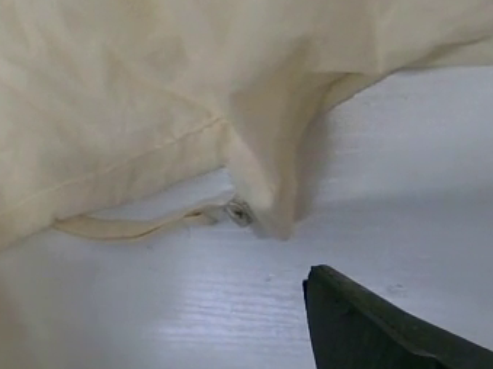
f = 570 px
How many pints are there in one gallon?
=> 8 pints
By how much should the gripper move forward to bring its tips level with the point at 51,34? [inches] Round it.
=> around 5 in
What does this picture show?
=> A cream-coloured piece of fabric with a thin strap lies on a pale, wood-grained surface, with a dark gripper tip at the lower right.
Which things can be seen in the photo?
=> A cream cloth with a thin strap, a pale surface and a dark gripper tip are in view.
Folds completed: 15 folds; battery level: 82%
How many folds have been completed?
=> 15 folds
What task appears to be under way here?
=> A gripper seems to be handling or about to handle a piece of cloth.
